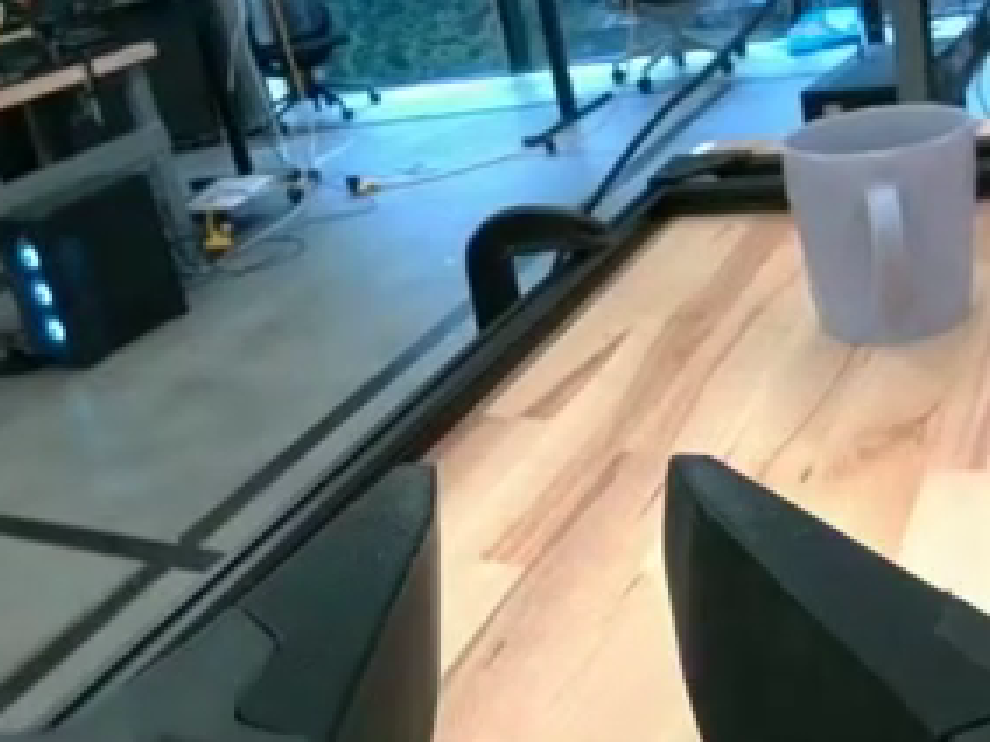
Does the width of the mug at (876, 166) exceed 40 millimetres? (yes/no)
Answer:
yes
what depth is the mug at (876, 166) at
Answer:
The depth is 529 millimetres.
